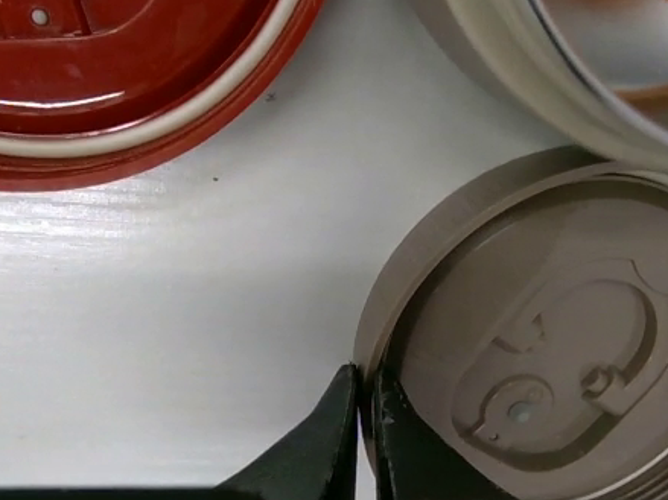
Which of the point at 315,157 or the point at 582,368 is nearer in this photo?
the point at 315,157

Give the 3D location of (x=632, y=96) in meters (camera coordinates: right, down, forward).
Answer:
(0.066, -0.034, 0.130)

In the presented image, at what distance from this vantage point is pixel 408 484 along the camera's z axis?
7.6 cm

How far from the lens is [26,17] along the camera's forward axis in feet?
0.360

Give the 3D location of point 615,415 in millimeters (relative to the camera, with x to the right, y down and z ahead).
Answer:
(80, 47, 161)

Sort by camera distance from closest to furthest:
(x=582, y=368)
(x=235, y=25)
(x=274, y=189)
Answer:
(x=235, y=25), (x=274, y=189), (x=582, y=368)

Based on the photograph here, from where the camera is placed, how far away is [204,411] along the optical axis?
150 millimetres

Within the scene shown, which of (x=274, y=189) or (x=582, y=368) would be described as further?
(x=582, y=368)

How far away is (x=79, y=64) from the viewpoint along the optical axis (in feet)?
0.364

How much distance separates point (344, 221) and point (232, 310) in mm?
34

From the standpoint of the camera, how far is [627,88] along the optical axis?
0.429ft

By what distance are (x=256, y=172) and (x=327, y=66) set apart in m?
0.027

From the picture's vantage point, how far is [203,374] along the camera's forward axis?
0.481ft

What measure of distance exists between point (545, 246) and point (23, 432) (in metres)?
0.134

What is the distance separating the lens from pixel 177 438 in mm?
152

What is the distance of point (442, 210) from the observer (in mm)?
135

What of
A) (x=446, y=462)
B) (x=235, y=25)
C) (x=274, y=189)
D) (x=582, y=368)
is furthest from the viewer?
(x=582, y=368)

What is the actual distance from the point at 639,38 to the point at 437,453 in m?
0.101

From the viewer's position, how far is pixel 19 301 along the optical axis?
135mm

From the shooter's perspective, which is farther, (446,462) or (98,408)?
(98,408)

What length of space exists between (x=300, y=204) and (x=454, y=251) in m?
0.037

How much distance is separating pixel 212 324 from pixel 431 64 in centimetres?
7.6

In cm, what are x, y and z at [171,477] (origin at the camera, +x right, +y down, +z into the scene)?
(-4.3, 6.0, 15.6)
